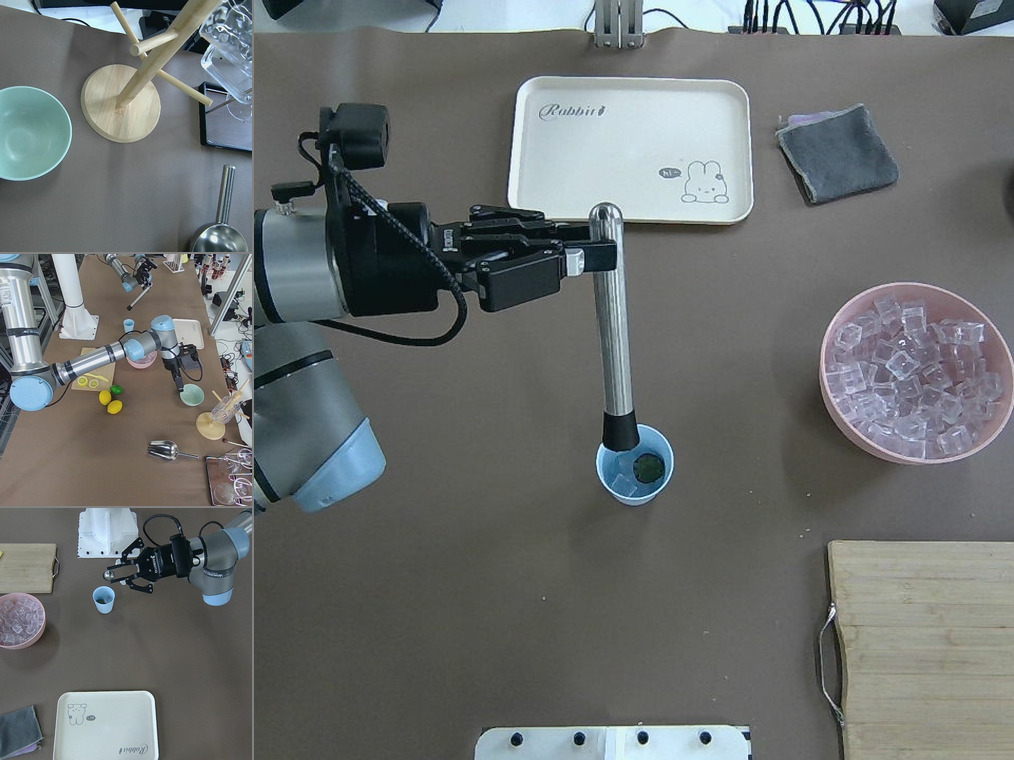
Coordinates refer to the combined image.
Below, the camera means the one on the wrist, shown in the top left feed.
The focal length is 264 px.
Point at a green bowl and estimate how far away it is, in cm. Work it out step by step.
Location: (20, 133)
Opposite edges: (19, 86), (19, 181)
Size in pixels = 181 - 86 = 95 px
True size ≈ 13.3 cm
Depth = focal length × true size / size in pixels = 264 × 13.3 / 95 = 37.0 cm
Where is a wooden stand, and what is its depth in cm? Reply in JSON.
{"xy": [120, 103], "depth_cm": 45.4}
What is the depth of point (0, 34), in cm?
46.0
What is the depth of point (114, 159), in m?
0.443
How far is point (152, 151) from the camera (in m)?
0.467
